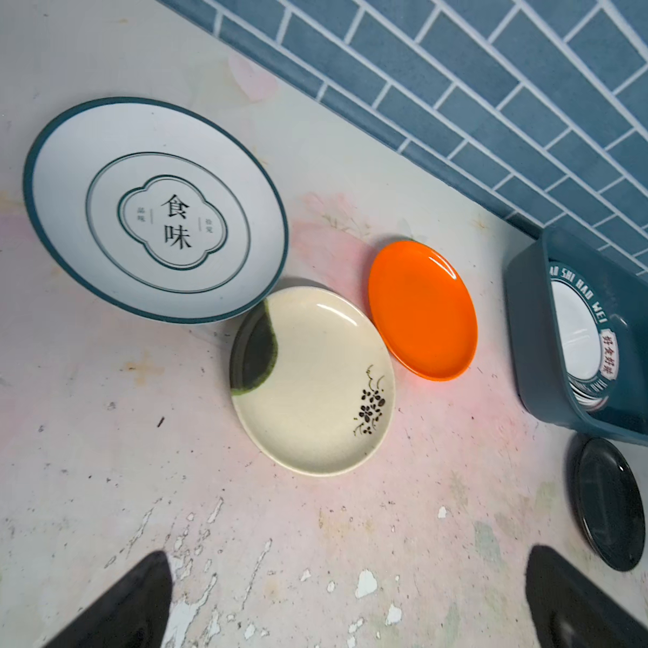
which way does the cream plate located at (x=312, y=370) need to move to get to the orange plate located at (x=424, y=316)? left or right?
right
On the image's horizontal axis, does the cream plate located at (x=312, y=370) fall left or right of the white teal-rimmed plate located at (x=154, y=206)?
right
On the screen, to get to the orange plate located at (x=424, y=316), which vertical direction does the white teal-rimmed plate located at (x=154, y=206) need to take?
down
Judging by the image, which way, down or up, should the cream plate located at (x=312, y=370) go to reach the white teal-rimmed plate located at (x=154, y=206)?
up
